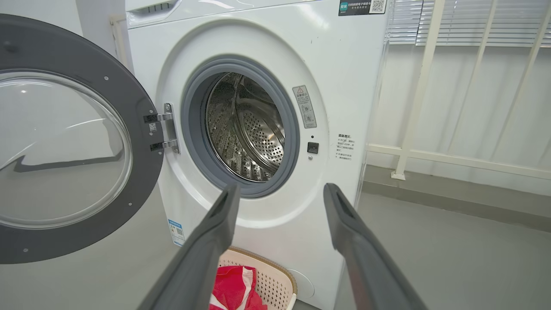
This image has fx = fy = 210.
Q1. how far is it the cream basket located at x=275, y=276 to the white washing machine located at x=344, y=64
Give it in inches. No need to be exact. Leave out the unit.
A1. 20

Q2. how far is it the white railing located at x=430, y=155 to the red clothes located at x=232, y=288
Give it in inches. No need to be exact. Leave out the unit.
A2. 48

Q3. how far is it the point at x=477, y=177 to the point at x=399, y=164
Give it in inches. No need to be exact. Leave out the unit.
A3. 18

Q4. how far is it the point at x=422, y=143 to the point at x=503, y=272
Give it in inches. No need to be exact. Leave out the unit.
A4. 29

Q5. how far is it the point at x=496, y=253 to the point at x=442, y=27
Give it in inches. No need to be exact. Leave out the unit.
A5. 42

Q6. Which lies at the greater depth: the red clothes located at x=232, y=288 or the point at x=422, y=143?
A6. point at x=422, y=143

